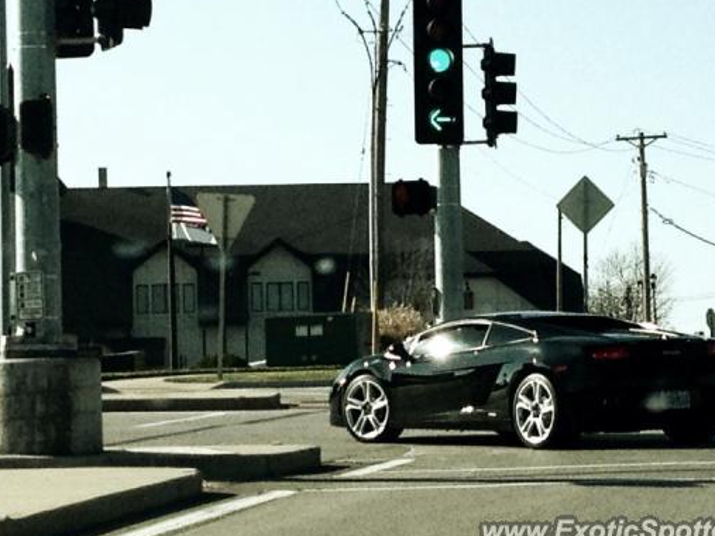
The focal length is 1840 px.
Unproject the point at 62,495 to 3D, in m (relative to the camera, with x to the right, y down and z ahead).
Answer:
(-1.80, 1.39, 11.26)

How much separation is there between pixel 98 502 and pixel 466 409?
21.2ft

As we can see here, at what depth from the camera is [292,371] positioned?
142 feet

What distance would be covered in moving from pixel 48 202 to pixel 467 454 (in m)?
4.23

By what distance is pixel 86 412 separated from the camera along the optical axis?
14.2m

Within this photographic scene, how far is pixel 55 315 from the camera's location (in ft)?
47.4

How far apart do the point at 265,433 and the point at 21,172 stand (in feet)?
19.7

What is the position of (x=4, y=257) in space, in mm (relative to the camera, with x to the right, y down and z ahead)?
(-5704, -171, 29773)

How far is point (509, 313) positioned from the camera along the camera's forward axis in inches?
681

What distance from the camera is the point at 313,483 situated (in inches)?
530

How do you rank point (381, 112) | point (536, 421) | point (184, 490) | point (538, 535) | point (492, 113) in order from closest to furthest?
point (538, 535) → point (184, 490) → point (536, 421) → point (492, 113) → point (381, 112)

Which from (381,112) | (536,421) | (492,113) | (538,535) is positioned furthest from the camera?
(381,112)

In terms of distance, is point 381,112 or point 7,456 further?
point 381,112

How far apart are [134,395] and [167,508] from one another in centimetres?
1620

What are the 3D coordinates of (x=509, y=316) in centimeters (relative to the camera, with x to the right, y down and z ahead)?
(143, 46, 1721)

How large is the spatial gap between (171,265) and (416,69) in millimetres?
48116

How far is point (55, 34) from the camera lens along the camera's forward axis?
14.5 metres

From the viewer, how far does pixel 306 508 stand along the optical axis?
11497 mm

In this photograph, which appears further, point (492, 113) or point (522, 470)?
point (492, 113)

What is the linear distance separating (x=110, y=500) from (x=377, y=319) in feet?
70.0

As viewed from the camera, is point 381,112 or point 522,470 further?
point 381,112

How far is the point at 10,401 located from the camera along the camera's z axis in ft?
46.1

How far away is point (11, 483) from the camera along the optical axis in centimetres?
1221
